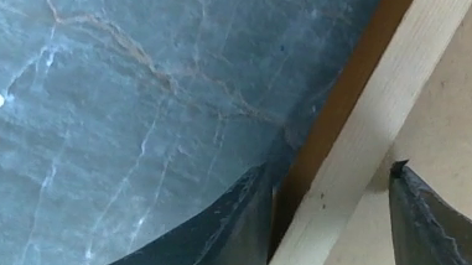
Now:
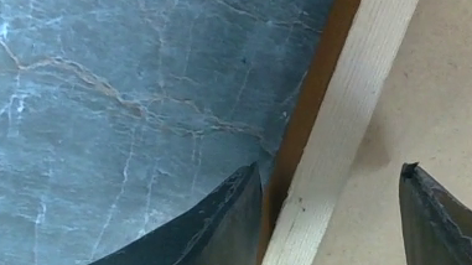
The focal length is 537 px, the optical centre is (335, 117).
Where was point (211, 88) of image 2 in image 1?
[245, 71]
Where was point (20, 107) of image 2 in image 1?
[49, 60]
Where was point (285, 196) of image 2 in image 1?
[308, 189]
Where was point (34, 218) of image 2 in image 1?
[41, 180]
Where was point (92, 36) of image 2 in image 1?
out of view
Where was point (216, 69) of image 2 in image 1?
[253, 53]
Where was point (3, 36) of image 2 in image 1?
out of view
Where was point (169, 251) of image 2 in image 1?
on the gripper
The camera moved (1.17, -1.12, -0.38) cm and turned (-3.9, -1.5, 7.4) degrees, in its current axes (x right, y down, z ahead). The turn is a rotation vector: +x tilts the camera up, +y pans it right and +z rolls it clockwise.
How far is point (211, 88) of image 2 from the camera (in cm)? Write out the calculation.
Same point in image 1: (245, 71)
Lens distortion: small
With the camera's turn undone = (245, 71) rotated by (3.9, 1.5, -7.4) degrees = (251, 45)
Parallax in y = 45 - 88 = -43 px
Pixels from centre = 45 - 117 = -72 px
Depth = (focal length · move down - pixels from centre · move ahead) / parallax = (537 · (-1.12) - (-72) · (-0.38)) / (-43) = (-601.44 - 27.36) / (-43) = -628.8 / (-43) = 14.6 cm
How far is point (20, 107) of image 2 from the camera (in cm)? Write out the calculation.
Same point in image 1: (49, 60)
Lens distortion: small
With the camera's turn undone = (49, 60) rotated by (3.9, 1.5, -7.4) degrees = (58, 60)
Parallax in y = 60 - 107 = -47 px
Pixels from centre = 60 - 117 = -57 px
Depth = (focal length · move down - pixels from centre · move ahead) / parallax = (537 · (-1.12) - (-57) · (-0.38)) / (-47) = (-601.44 - 21.66) / (-47) = -623.1 / (-47) = 13.3 cm
